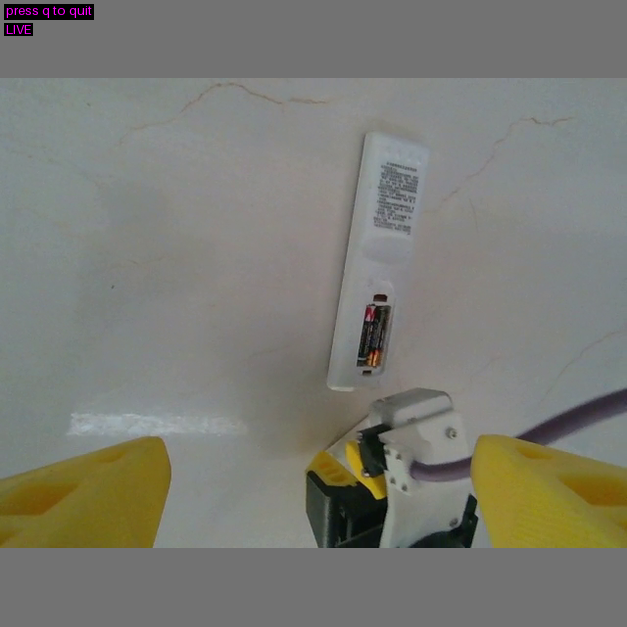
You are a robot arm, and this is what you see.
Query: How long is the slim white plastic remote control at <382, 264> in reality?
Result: Around 6.9 in.
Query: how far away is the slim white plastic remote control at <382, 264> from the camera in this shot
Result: Around 10.5 in.
